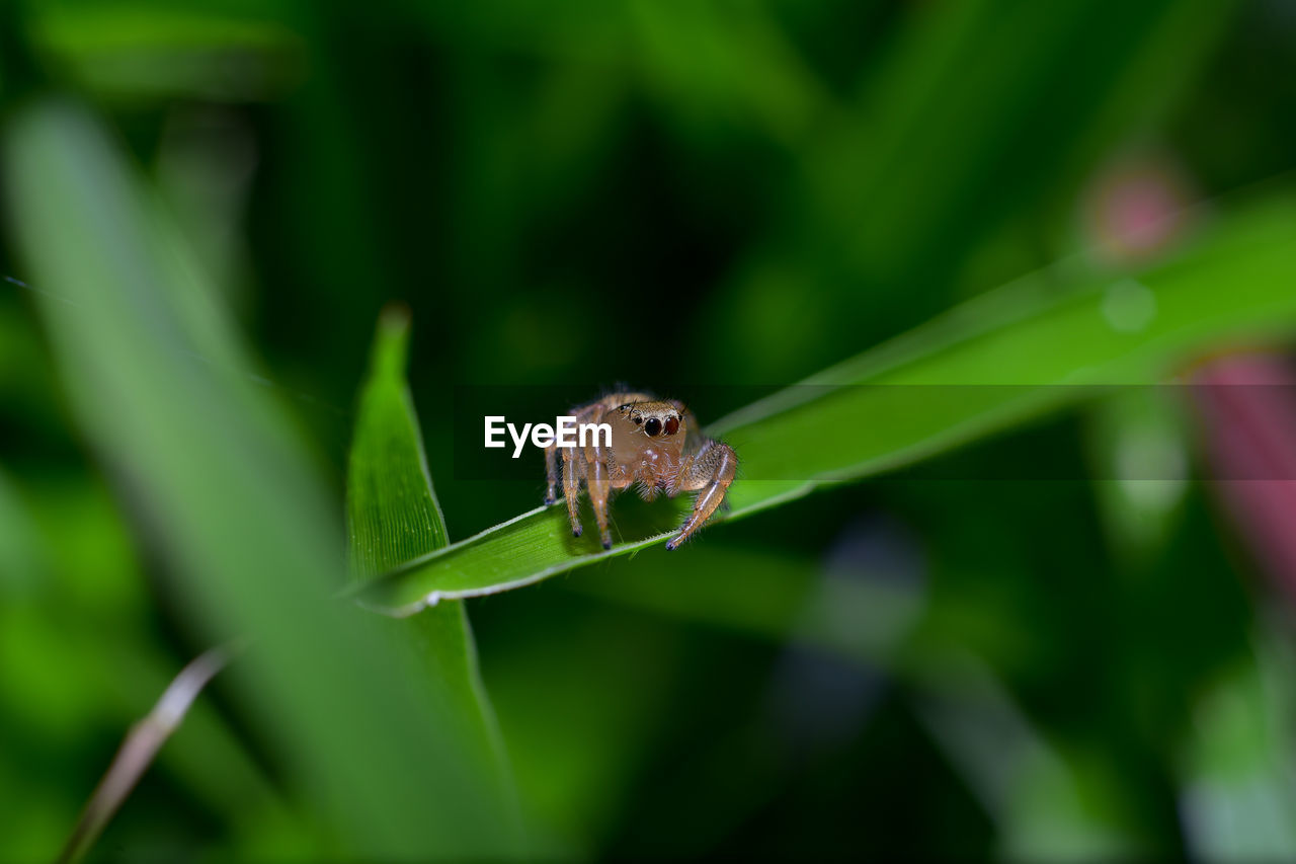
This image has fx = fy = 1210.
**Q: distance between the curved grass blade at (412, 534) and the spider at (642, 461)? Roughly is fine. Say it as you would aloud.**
one centimetre

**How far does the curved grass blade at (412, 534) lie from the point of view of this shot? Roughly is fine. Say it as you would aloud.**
five centimetres

